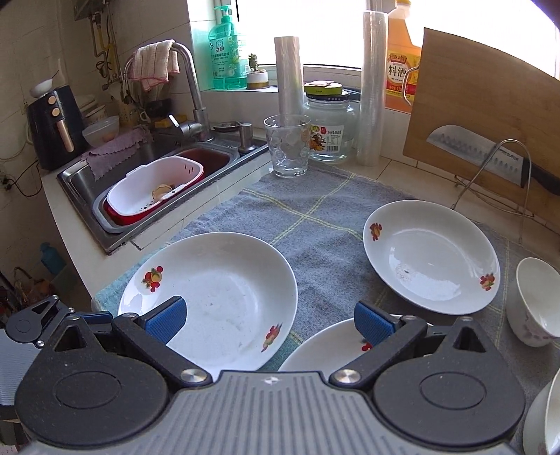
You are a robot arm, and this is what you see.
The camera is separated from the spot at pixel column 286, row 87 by 47 centimeters.
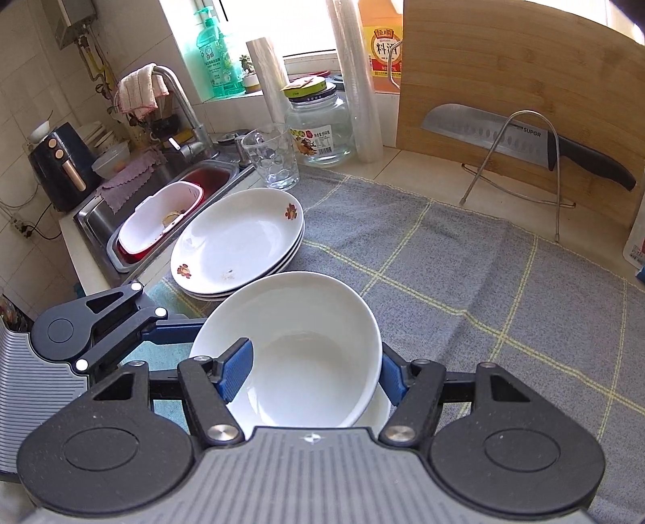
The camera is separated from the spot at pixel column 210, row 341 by 15 centimeters.
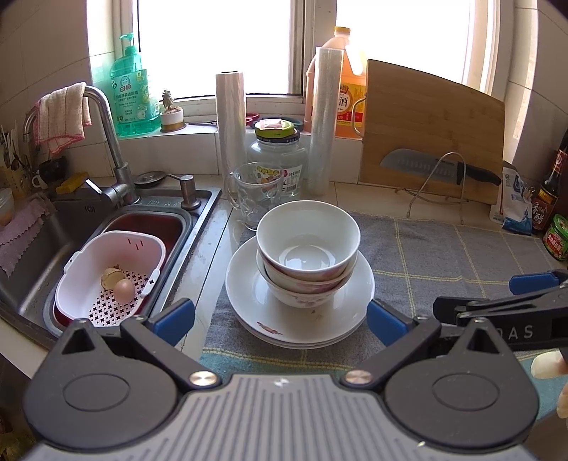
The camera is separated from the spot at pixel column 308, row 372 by 27 centimeters.
